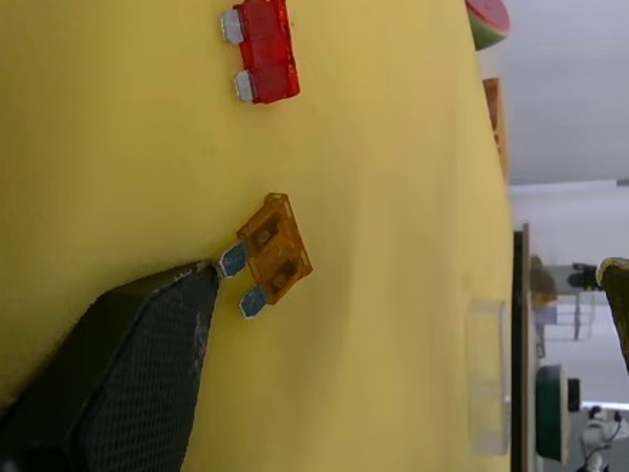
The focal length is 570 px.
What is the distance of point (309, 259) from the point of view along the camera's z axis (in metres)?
0.140

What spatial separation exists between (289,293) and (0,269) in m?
0.068

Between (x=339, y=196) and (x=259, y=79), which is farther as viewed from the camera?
(x=339, y=196)

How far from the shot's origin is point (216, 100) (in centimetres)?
10.5

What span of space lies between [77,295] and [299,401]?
65 millimetres

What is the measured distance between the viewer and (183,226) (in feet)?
0.310

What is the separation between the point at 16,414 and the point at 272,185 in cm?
7.0

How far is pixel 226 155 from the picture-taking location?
0.351 ft

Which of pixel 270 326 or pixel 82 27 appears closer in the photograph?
pixel 82 27

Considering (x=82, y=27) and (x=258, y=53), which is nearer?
(x=82, y=27)

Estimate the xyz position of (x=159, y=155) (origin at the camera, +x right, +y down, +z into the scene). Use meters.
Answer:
(-0.024, -0.013, 0.090)

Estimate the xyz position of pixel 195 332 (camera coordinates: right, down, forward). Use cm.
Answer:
(-1.8, 1.4, 8.5)

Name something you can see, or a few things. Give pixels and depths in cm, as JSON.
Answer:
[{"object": "amber fuse", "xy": [273, 253], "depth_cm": 11.2}]

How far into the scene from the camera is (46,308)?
0.224 ft

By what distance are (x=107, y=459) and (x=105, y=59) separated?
0.052 metres

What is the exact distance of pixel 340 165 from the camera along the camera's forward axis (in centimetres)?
15.3

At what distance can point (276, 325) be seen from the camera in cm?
11.9

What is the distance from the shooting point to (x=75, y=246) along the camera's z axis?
2.88 inches
